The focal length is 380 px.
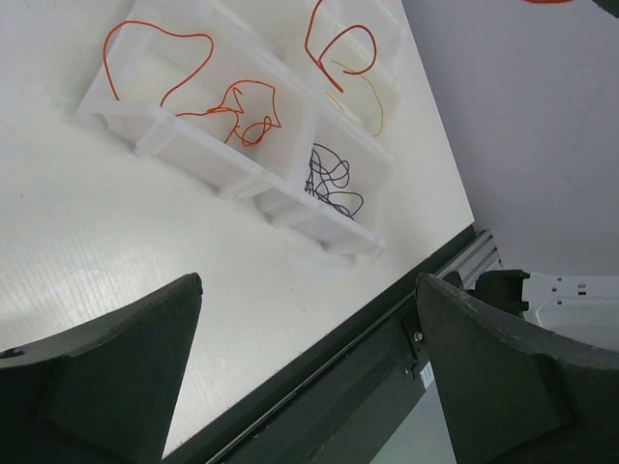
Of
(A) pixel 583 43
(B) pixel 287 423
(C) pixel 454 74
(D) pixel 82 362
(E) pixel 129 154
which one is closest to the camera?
(D) pixel 82 362

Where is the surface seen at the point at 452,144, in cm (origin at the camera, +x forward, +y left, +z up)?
(82.6, -30.7, 20.4)

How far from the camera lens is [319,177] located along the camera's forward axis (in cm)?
48.7

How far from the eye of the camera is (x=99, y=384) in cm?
7.8

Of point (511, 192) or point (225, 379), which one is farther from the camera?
point (511, 192)

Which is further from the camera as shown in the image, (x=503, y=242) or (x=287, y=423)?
(x=503, y=242)

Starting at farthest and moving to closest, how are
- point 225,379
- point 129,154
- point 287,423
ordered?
point 287,423
point 225,379
point 129,154

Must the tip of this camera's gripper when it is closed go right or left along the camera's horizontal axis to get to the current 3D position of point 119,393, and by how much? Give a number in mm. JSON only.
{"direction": "left", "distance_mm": 42}

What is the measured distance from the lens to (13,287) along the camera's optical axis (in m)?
0.266

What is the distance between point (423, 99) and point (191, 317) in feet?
2.359

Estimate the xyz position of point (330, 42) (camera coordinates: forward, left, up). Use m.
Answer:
(0.440, -0.022, 0.229)

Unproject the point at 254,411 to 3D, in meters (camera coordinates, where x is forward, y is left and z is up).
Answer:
(0.381, 0.057, -0.175)

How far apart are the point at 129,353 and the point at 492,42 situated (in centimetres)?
84.0

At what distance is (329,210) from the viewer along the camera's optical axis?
0.387 metres

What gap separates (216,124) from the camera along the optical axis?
1.325ft

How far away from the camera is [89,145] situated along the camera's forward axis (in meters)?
0.316

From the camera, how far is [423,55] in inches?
31.70

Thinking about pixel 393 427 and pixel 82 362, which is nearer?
pixel 82 362

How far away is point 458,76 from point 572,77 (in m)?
0.199

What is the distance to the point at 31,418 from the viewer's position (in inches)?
2.36

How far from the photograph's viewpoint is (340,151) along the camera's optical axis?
460 mm

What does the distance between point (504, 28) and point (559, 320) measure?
1.788ft

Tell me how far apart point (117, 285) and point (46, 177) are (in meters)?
0.100

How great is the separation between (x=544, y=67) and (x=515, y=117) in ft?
0.309

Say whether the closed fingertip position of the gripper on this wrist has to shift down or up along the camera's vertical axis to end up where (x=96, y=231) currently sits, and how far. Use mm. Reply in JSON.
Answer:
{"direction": "up", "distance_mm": 22}

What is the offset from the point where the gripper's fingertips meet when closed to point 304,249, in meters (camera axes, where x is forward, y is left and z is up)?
(0.311, 0.007, 0.003)

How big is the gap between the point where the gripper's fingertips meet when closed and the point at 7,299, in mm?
242
